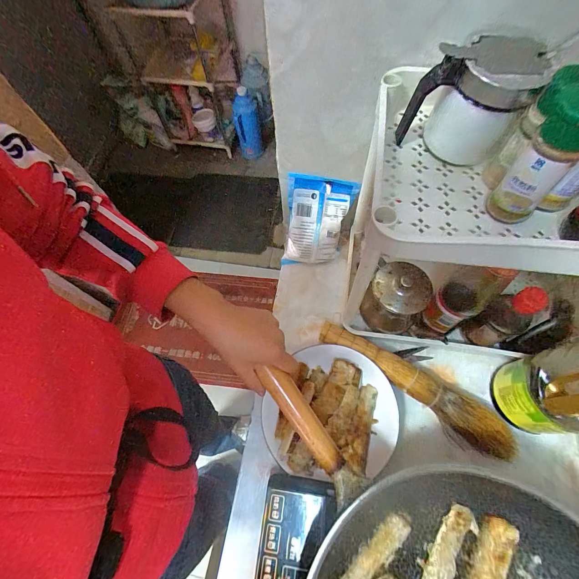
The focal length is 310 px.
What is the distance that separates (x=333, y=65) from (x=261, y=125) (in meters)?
0.138

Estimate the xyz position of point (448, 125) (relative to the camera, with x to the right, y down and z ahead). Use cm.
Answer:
(15.4, -15.9, 29.6)

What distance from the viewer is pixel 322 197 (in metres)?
0.524

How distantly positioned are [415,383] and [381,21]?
0.427m

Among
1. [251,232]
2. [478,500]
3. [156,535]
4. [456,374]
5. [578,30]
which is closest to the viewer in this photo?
[578,30]

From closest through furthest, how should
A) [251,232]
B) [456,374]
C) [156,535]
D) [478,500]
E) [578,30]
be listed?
[578,30]
[156,535]
[478,500]
[456,374]
[251,232]

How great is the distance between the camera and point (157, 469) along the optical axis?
11.56 inches

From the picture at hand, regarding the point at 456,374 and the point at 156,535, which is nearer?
the point at 156,535

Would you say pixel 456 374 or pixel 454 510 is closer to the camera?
pixel 454 510

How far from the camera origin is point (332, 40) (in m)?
0.328

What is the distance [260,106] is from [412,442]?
538 millimetres

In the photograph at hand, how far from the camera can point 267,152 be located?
1.605 ft

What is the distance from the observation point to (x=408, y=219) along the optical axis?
0.968ft

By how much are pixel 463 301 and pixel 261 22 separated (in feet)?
1.374

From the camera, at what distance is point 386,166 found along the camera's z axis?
0.326 metres

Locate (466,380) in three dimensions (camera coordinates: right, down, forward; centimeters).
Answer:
(27.8, 14.3, 48.0)

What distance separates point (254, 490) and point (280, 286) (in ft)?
1.058

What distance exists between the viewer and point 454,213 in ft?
0.985

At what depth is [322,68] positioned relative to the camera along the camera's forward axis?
36.4cm

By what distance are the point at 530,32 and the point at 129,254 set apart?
40.1cm

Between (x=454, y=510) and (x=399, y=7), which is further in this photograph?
(x=454, y=510)

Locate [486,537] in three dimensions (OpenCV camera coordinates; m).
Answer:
(0.216, 0.271, 0.334)

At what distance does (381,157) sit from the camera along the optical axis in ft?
1.103
